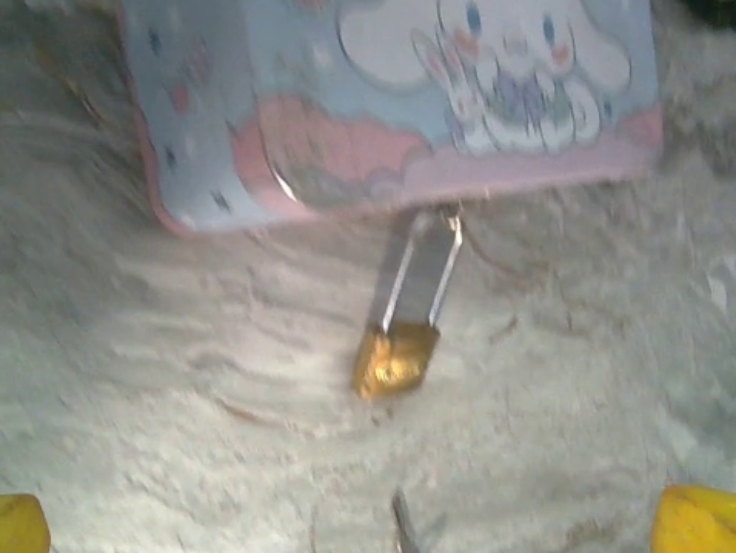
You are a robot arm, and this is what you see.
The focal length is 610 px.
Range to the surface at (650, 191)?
37.9 cm
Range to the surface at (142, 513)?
17.2 cm
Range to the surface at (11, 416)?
15.2 cm
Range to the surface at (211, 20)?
12.9 cm
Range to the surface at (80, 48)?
17.0 cm
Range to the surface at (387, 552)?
23.0 cm
